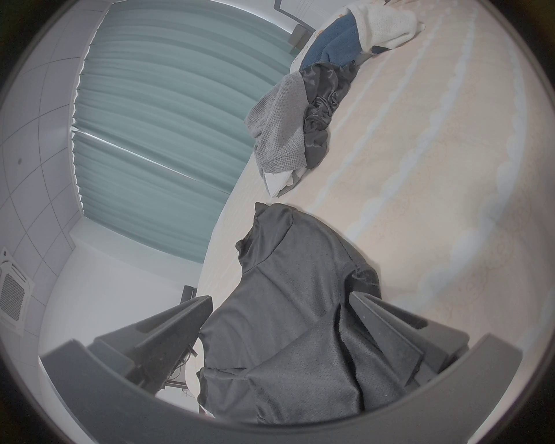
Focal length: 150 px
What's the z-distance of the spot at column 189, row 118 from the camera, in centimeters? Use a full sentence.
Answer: In camera coordinates, the spot at column 189, row 118 has a depth of 110.0 centimeters.
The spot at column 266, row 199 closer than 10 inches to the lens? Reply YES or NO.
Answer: NO
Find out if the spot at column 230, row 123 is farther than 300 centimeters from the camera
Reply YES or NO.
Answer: NO
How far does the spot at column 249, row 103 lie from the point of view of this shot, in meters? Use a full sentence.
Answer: In camera coordinates, the spot at column 249, row 103 has a depth of 1.122 meters.
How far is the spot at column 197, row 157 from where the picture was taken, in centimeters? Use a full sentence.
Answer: The estimated depth of the spot at column 197, row 157 from the camera is 135.1 centimeters.
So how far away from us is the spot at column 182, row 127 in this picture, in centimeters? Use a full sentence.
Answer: The estimated depth of the spot at column 182, row 127 from the camera is 114.0 centimeters.
